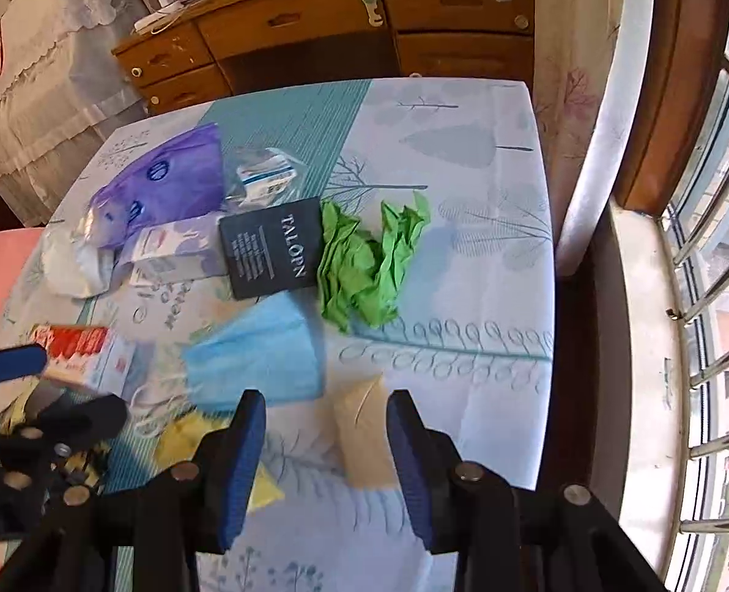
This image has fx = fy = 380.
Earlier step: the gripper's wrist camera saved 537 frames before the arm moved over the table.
The point at (x=367, y=432) further away than the spot at pixel (x=427, y=39)? Answer yes or no.
=> no
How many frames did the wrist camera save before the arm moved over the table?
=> The wrist camera saved 537 frames.
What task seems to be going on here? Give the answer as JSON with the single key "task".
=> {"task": "picking up scattered items from a table"}
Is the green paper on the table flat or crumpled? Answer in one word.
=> Crumpled
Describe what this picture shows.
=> A gripper reaches over a table with a patterned cloth, on which lie a blue face mask, crumpled green paper, a black TALOPN packet, small boxes and other scraps.
